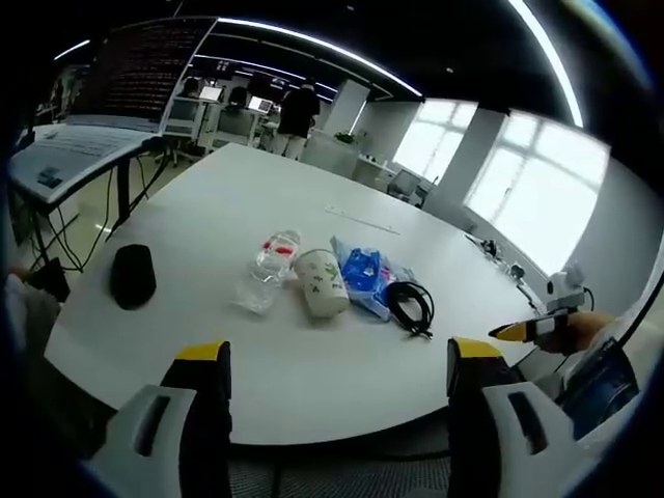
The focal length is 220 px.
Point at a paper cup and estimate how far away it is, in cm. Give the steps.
Location: (316, 267)
Edges: (310, 251), (334, 315)
Apparent size = sqrt((334 - 310)^2 + (315 - 251)^2) = 68 px
Physical size ≈ 9.6 cm
Depth = focal length * physical size / apparent size = 220 * 9.6 / 68 = 31.1 cm
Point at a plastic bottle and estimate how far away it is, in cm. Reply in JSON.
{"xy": [256, 291], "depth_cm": 26.2}
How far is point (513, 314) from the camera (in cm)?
63.4
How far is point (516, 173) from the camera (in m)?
2.015
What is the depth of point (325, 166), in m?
1.757
